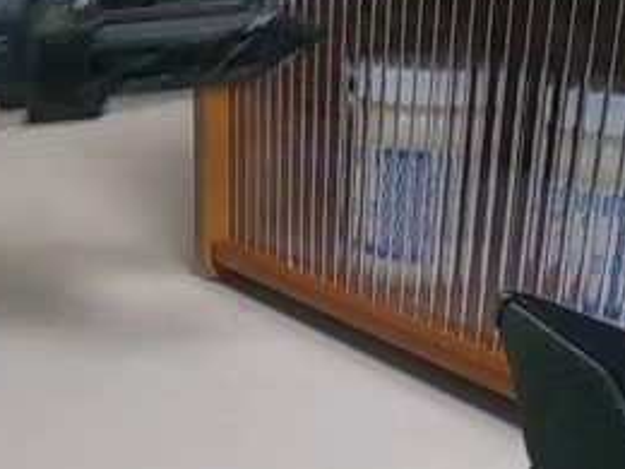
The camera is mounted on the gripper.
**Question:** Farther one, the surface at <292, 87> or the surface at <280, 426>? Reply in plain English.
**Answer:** The surface at <292, 87> sits farther back.

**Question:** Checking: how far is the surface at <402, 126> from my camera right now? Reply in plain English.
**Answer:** Estimated at 33.1 centimeters.

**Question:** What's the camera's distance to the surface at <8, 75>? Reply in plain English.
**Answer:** Roughly 28.8 centimeters.

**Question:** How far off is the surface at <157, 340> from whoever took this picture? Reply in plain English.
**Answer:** The camera is 36.5 centimeters from the surface at <157, 340>.

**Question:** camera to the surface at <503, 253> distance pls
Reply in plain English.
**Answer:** 31.5 centimeters from the camera.

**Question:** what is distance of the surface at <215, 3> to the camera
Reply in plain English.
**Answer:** Estimated at 30.4 centimeters.

